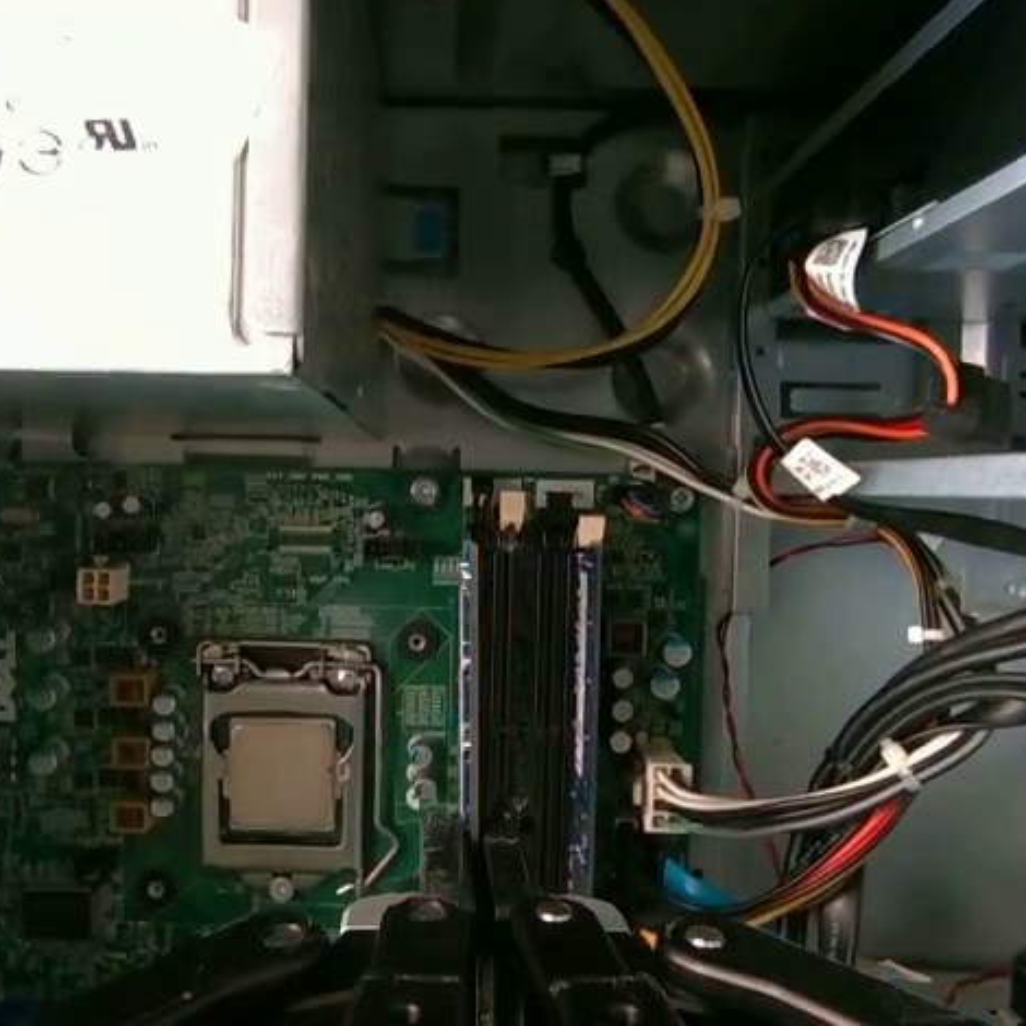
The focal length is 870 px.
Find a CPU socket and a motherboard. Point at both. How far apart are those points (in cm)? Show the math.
CPU socket: at (284, 704), depth ~ 24.4 cm
Motherboard: at (173, 686), depth ~ 24.9 cm
Gap across the image ~ 3.3 cm
Depth gap = 24.9 - 24.4 = 0.5 cm
Distance = sqrt(gap across the image**2 + depth gap**2) = sqrt(3.3**2 + 0.5**2) = 3.3 cm
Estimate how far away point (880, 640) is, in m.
0.261
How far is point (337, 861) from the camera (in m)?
0.246
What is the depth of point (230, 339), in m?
0.106
